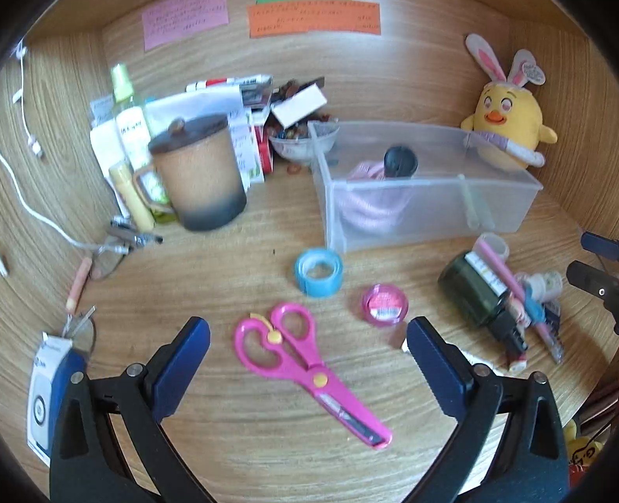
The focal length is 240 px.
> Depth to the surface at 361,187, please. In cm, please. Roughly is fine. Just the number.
17
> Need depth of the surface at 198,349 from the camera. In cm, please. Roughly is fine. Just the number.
9
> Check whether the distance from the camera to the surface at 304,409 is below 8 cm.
No.
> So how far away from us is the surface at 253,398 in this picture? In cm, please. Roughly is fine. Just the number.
14
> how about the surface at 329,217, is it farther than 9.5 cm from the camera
Yes.
